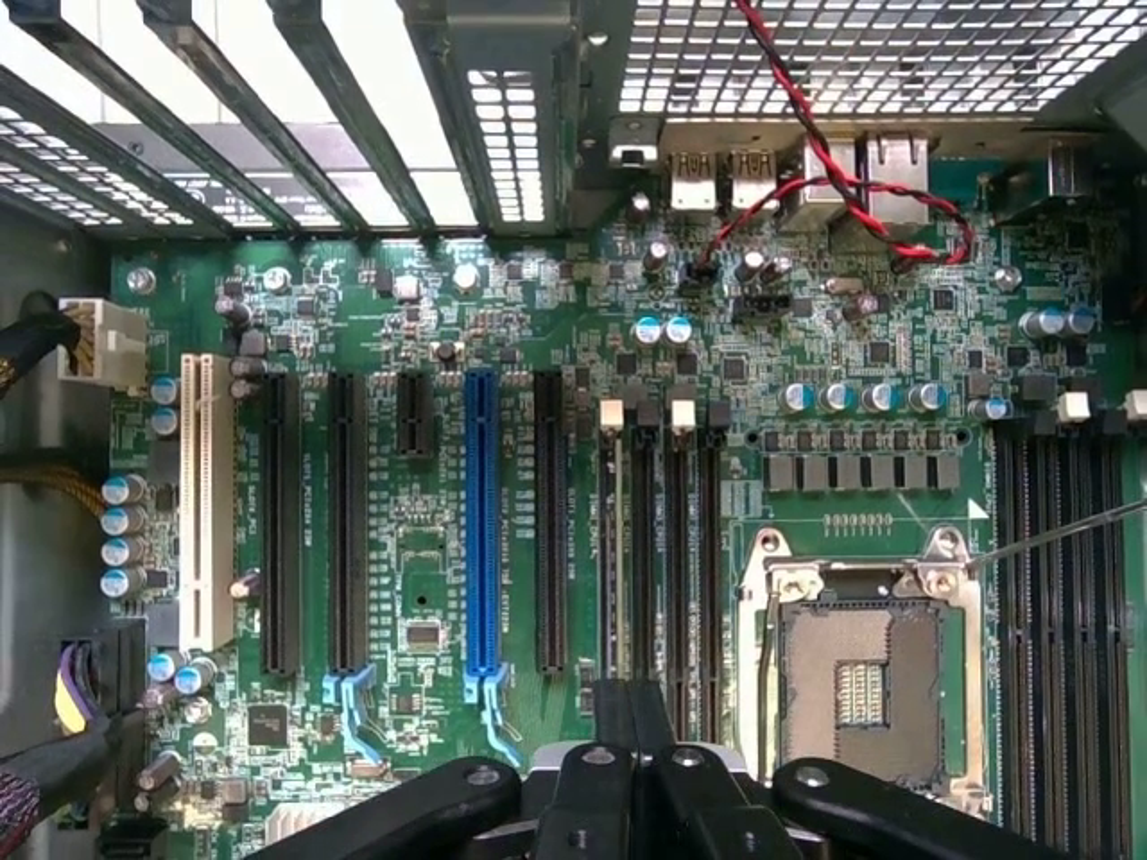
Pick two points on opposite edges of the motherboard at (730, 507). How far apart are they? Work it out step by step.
Physical size ≈ 30.7 cm
Endpoints: (109, 517), (1121, 502)
Apparent size = sqrt((1121 - 109)^2 + (517 - 502)^2) = 1012 px
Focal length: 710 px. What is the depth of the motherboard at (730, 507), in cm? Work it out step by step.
Distance from the camera = focal length * physical size / apparent size = 710 * 30.7 / 1012 = 21.5 cm
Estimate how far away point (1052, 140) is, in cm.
19.5
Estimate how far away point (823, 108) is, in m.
0.180
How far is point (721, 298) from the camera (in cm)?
21.9
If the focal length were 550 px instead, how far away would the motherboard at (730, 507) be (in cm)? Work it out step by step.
Distance from the camera = focal length * physical size / apparent size = 550 * 30.7 / 1012 = 16.7 cm
